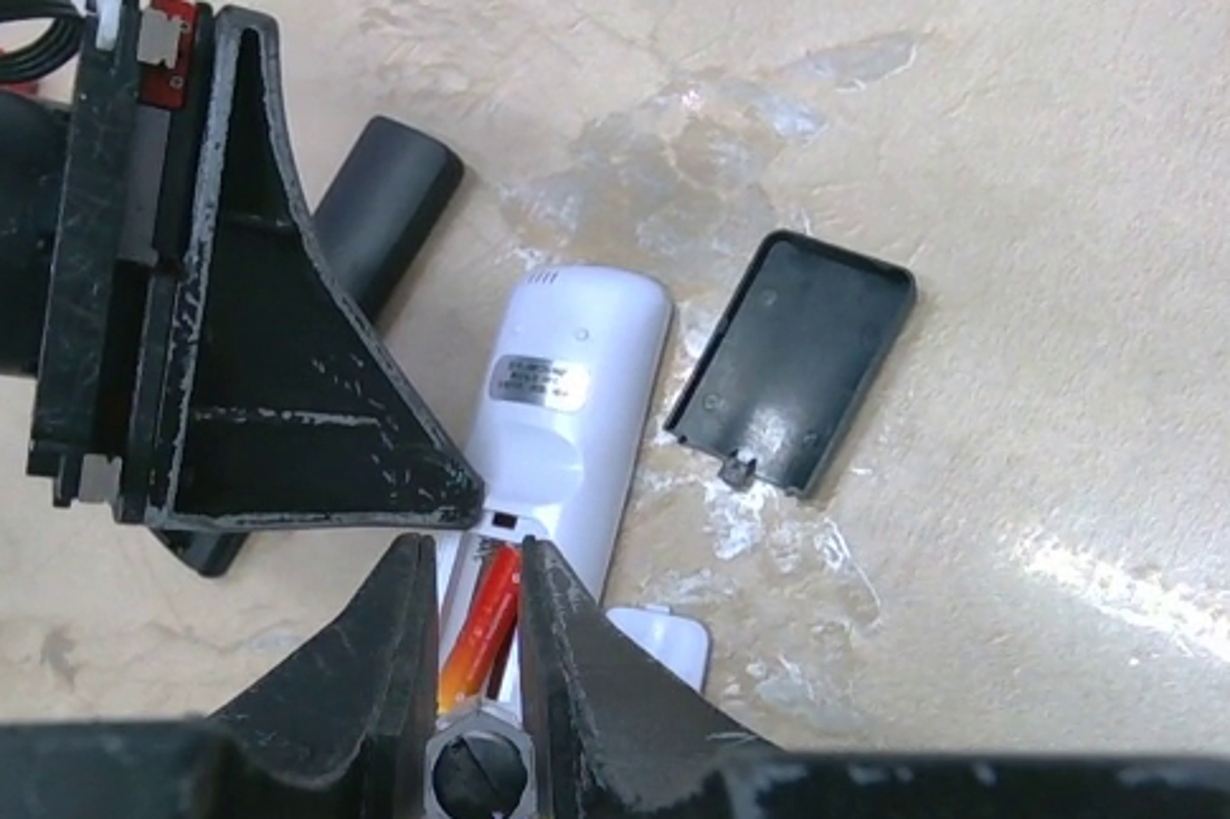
Q1. What gripper opening do I need for the black cover plate?
A1. About 38 mm.

Q2. please estimate depth for the black cover plate
A2. About 232 mm.

Q3. Next: overall length of the black cover plate.
A3. About 59 mm.

